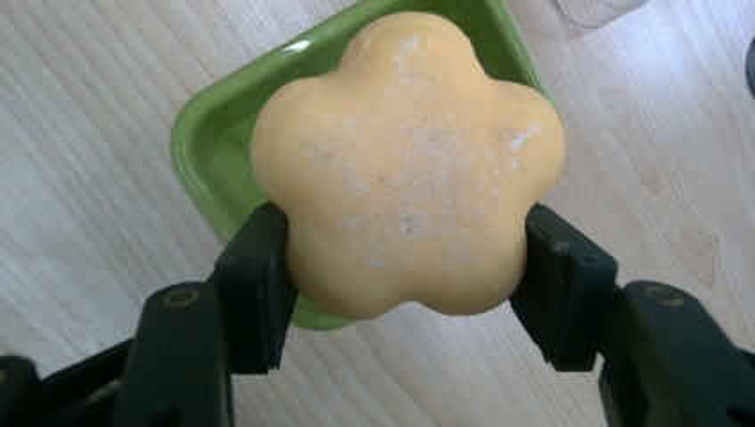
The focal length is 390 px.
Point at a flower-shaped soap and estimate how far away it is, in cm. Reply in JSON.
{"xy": [408, 164], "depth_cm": 7.0}
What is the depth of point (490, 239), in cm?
7.3
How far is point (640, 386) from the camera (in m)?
0.06
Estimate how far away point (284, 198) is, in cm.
7.2
